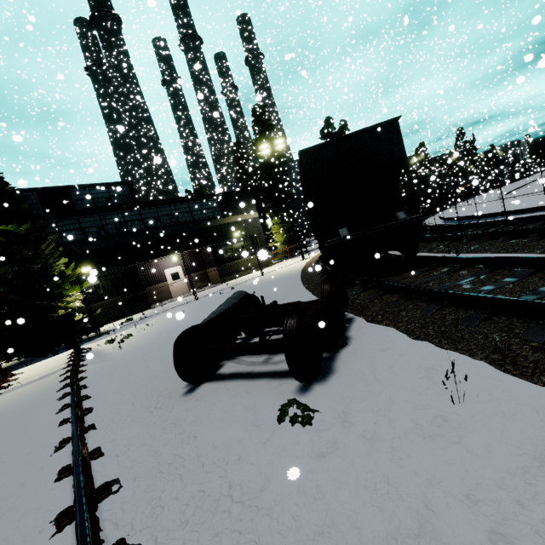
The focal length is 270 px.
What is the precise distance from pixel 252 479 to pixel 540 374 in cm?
292

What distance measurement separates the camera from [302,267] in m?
17.9

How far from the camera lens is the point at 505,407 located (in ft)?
7.88

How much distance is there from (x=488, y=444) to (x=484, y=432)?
0.47 feet

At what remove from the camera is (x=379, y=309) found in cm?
562

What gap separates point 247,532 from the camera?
196 centimetres

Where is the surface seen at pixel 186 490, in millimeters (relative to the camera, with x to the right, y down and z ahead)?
(-774, 1955, 2439)

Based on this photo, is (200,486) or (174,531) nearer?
(174,531)

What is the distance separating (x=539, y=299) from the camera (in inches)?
157

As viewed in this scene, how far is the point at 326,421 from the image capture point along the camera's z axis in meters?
2.90

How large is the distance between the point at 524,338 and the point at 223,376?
4225 millimetres

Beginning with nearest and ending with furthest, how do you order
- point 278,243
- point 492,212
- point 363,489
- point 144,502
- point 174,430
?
point 363,489 < point 144,502 < point 174,430 < point 492,212 < point 278,243

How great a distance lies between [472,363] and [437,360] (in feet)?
1.18

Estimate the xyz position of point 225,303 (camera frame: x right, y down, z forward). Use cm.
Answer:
(-161, 106, 928)

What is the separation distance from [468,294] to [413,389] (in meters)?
2.18

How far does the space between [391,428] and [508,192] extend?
130 ft

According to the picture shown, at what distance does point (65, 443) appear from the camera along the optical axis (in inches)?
146

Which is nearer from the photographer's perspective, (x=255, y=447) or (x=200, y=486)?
(x=200, y=486)

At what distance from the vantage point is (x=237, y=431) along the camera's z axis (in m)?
3.16

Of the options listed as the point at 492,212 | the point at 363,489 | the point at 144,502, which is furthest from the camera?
the point at 492,212

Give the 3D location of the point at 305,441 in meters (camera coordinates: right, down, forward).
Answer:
(0.32, 1.68, 2.70)

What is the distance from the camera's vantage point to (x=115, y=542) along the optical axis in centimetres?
203
